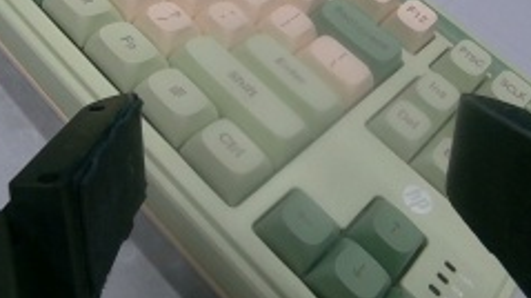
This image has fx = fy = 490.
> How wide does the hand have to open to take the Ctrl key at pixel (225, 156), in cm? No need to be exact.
About 2 centimetres
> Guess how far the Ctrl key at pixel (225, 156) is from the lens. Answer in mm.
About 136 millimetres
